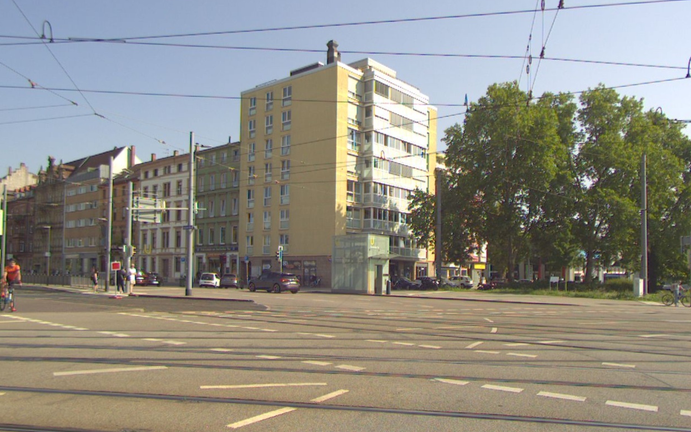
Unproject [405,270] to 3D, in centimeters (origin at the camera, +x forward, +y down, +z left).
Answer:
(6757, 650, -743)

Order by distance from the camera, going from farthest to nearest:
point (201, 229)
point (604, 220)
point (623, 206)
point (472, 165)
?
point (201, 229) → point (472, 165) → point (604, 220) → point (623, 206)

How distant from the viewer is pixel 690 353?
10113mm

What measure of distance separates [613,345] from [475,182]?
149 ft

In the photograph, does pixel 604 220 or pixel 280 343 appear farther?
pixel 604 220

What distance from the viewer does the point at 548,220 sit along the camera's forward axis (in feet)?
203

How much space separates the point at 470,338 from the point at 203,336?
583cm

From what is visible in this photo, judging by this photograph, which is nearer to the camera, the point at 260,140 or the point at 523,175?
the point at 523,175

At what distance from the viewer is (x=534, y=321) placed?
53.9 ft

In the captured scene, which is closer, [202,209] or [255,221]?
[255,221]

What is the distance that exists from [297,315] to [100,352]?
356 inches

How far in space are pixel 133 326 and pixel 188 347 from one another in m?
4.21

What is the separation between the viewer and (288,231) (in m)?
60.7

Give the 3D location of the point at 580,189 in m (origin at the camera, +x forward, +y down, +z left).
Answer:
(62.80, -2.77, -26.49)

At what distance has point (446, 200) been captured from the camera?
54892 mm

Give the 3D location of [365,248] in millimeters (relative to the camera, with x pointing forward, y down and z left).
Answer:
(39985, 2288, -1454)

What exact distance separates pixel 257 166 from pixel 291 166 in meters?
5.76

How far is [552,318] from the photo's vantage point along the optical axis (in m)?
17.9

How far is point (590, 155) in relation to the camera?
5021cm

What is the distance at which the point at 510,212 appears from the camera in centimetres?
6313

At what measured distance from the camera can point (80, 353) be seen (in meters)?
8.55

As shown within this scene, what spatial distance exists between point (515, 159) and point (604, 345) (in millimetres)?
41552

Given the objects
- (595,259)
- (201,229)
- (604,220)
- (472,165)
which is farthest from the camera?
(201,229)
